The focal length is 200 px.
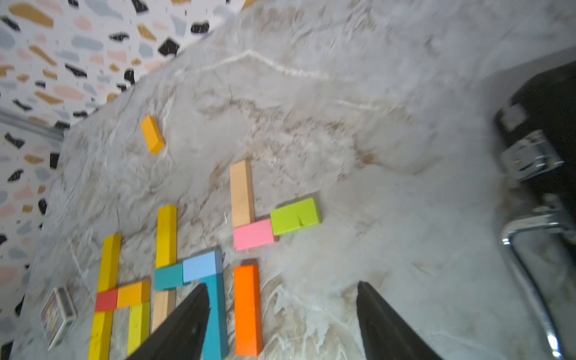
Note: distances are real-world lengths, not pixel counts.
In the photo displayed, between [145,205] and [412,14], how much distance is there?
523mm

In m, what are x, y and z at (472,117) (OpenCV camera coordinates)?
(0.199, -0.061, 0.212)

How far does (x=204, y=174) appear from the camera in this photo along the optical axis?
0.35m

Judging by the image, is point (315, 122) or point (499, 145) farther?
point (315, 122)

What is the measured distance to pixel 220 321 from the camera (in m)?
0.26

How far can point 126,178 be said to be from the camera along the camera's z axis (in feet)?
1.46

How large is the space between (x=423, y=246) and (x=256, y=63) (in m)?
0.36

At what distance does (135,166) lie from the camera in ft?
1.45

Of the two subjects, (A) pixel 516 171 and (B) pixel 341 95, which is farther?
(B) pixel 341 95

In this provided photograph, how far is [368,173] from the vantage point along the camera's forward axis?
0.24 m

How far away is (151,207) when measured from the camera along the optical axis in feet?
1.26

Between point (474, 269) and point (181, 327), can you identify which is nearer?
point (181, 327)

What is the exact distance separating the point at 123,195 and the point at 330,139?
0.44 meters

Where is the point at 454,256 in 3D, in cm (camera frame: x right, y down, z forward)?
(16.1, 6.8, 19.0)

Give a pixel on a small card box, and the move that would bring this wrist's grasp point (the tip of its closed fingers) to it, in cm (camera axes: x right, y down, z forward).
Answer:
(59, 315), offset (-42.6, 19.1, 28.8)

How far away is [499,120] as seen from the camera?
7.43 inches

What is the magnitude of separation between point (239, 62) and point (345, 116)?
0.799ft

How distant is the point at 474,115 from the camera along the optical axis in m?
0.21
